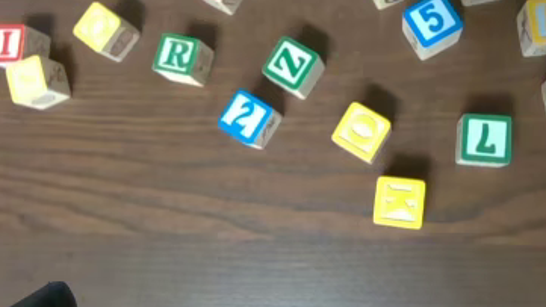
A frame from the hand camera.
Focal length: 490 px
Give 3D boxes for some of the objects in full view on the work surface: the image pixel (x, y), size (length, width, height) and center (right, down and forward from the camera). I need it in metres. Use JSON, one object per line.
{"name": "yellow letter block", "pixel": [99, 27], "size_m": [0.033, 0.030, 0.032], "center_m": [-0.126, -0.092, 0.385]}
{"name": "yellow letter block", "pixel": [37, 82], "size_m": [0.035, 0.035, 0.030], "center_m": [-0.181, -0.054, 0.397]}

